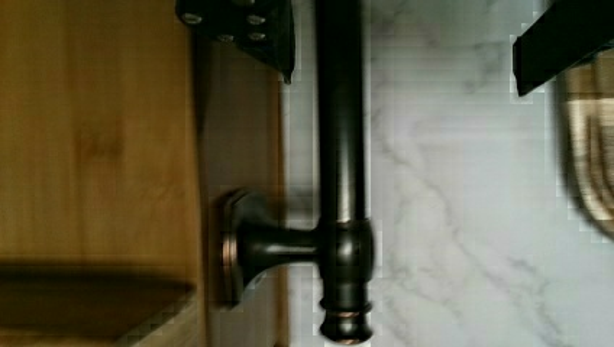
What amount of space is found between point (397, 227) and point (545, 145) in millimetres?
95

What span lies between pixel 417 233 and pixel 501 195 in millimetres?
53

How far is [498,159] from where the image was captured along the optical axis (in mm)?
258

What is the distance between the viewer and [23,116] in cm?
17.0

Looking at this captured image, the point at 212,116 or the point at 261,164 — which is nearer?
the point at 212,116

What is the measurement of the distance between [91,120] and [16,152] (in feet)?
0.12

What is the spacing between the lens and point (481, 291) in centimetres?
26.6

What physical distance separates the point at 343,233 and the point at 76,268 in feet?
0.35

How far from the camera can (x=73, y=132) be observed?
16.6cm

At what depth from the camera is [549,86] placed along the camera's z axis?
25.0cm

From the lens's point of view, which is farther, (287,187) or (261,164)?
(287,187)

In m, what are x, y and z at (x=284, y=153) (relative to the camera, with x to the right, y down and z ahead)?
(-0.018, -0.009, 0.277)

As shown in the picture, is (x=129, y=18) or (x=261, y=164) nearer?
(x=129, y=18)

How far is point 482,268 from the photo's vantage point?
265 mm

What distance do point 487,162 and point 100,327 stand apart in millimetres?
214

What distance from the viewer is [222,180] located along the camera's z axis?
187 millimetres

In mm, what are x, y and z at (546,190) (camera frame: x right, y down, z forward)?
(132, 12, 254)

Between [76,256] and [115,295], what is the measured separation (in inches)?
1.06

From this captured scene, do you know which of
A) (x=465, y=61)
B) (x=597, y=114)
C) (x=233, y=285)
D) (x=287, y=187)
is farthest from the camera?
(x=287, y=187)

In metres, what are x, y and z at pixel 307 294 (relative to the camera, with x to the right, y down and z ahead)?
(-0.004, 0.080, 0.285)

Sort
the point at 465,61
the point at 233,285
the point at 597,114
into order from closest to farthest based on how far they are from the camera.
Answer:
the point at 233,285, the point at 597,114, the point at 465,61

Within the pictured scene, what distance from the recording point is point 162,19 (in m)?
0.16

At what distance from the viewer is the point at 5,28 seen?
168 mm
